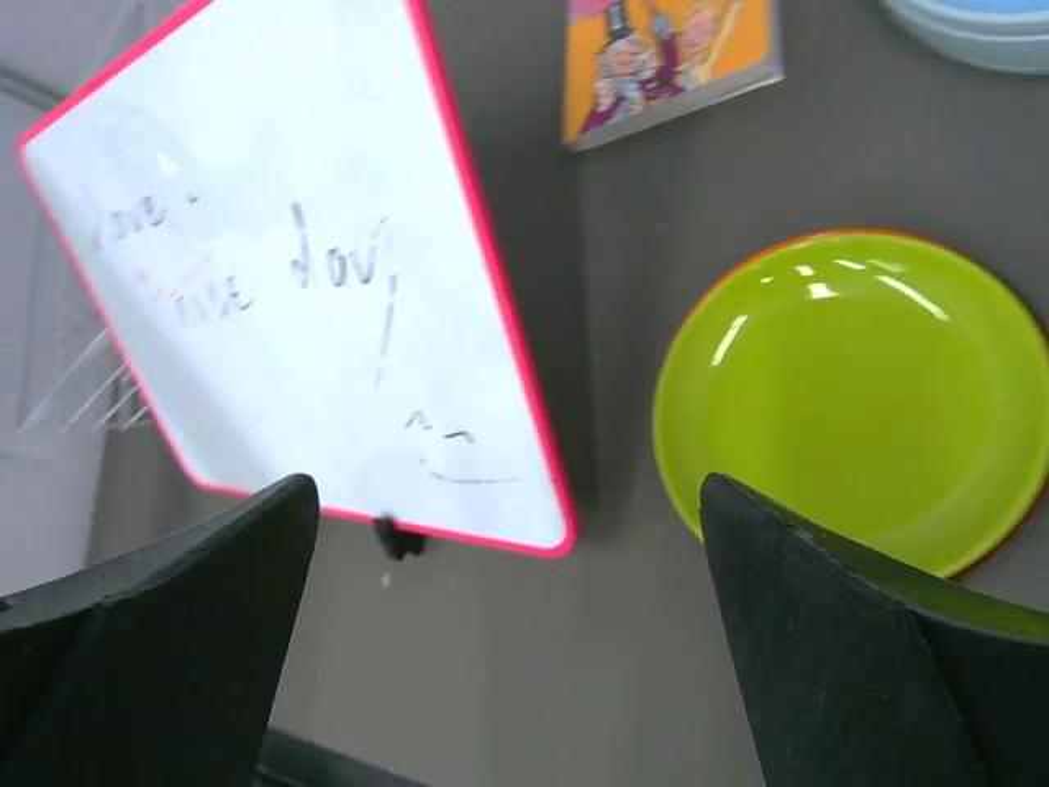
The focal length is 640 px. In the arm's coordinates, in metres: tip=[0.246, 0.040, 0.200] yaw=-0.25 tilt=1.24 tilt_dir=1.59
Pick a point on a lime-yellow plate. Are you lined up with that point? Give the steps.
Lime-yellow plate: at (853, 394)
Spot straight below the gripper: (760, 533)
Gap right in the image ≈ 0.049 m
Gap up in the image ≈ 0.054 m
Image right, in the arm's axes = (cos(yaw), sin(yaw)) = (cos(-0.25), sin(-0.25)) = (0.969, -0.247)
Image up, in the arm's axes = (-sin(yaw), cos(yaw)) = (0.247, 0.969)
Move = gap right × image right + gap up × image up = 0.049 × (0.969, -0.247) + 0.054 × (0.247, 0.969) = (0.061, 0.040) m
Goal = tip + move = (0.246, 0.040) + (0.061, 0.040) = (0.307, 0.080) m
Distance to move = √(0.061² + 0.040²) = 0.073 m
Lined up (within 0.02 m)? 0.073 ≥ 0.02, so no
